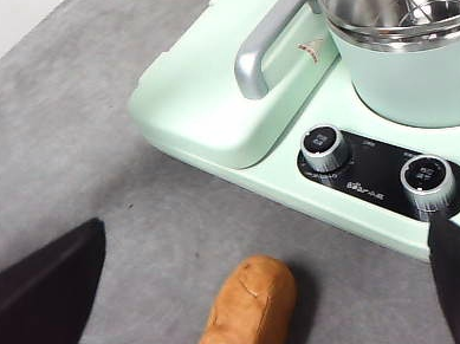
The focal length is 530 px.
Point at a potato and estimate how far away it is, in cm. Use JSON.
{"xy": [247, 322], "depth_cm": 36.5}
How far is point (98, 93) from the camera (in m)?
0.717
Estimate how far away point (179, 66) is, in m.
0.528
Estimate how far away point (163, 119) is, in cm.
48.5
